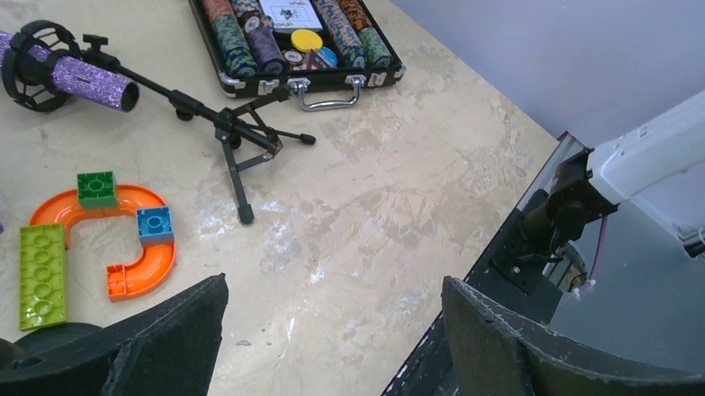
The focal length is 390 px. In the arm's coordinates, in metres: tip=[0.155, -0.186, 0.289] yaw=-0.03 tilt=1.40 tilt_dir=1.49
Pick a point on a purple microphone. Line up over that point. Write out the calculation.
Purple microphone: at (79, 79)
Spot straight below the gripper: (258, 390)
Gap right in the picture ≈ -0.232 m
Gap up in the picture ≈ 0.282 m
Picture right, in the arm's axes = (cos(yaw), sin(yaw)) = (cos(-0.03), sin(-0.03)) = (1.000, -0.030)
Picture up, in the arm's axes = (-sin(yaw), cos(yaw)) = (0.030, 1.000)
Move = gap right × picture right + gap up × picture up = -0.232 × (1.000, -0.030) + 0.282 × (0.030, 1.000) = (-0.224, 0.289) m
New position = tip + move = (0.155, -0.186) + (-0.224, 0.289) = (-0.069, 0.103) m
Length of the move = √((-0.224)² + 0.289²) = 0.366 m
Lined up before the move (within 0.02 m)? 0.366 ≥ 0.02, so no
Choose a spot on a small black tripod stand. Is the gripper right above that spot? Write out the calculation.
Small black tripod stand: at (235, 130)
Spot straight below the gripper: (258, 390)
Gap right in the picture ≈ -0.069 m
Gap up in the picture ≈ 0.280 m
Picture right, in the arm's axes = (cos(yaw), sin(yaw)) = (cos(-0.03), sin(-0.03)) = (1.000, -0.030)
Picture up, in the arm's axes = (-sin(yaw), cos(yaw)) = (0.030, 1.000)
Move = gap right × picture right + gap up × picture up = -0.069 × (1.000, -0.030) + 0.280 × (0.030, 1.000) = (-0.061, 0.282) m
New position = tip + move = (0.155, -0.186) + (-0.061, 0.282) = (0.094, 0.096) m
Length of the move = √((-0.061)² + 0.282²) = 0.289 m
Lined up (within 0.02 m)? 0.289 ≥ 0.02, so no
